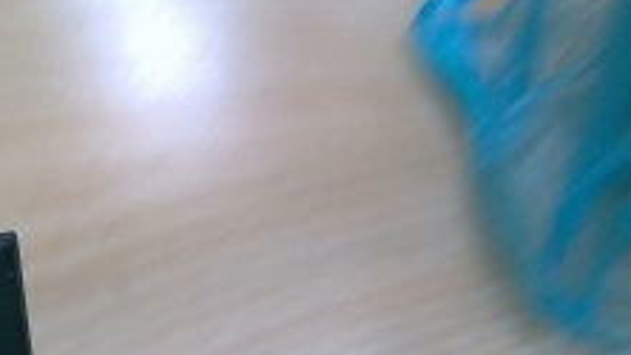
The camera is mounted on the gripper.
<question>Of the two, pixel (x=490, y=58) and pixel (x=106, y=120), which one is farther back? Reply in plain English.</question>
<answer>For pixel (x=490, y=58) versus pixel (x=106, y=120), the deeper object is pixel (x=490, y=58).</answer>
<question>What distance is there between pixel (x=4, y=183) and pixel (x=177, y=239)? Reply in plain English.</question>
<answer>Between pixel (x=4, y=183) and pixel (x=177, y=239), the distance is 5.1cm.</answer>
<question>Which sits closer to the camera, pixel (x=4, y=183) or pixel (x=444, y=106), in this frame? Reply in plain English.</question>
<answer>Out of pixel (x=4, y=183) and pixel (x=444, y=106), closest to the camera is pixel (x=4, y=183).</answer>
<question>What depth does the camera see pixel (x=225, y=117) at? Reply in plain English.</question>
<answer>Seen from the camera, pixel (x=225, y=117) lies at a depth of 20.2cm.</answer>
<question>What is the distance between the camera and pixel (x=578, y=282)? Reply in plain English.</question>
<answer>From the lens, pixel (x=578, y=282) is about 17.6cm away.</answer>
